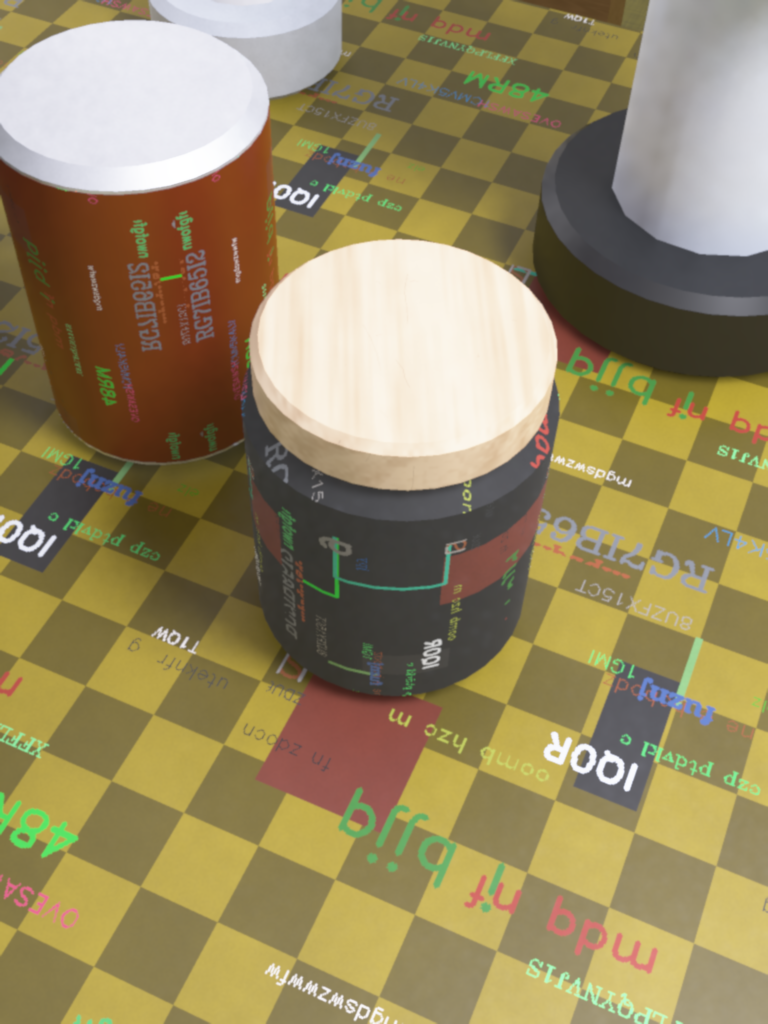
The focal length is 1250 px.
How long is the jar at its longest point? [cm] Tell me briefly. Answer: Around 11.7 cm, longest side.
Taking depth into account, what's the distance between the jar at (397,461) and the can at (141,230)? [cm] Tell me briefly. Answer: About 10.1 cm, straight-line.
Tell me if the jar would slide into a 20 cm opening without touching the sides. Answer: Yes
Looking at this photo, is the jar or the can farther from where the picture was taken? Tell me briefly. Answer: Probably the can.
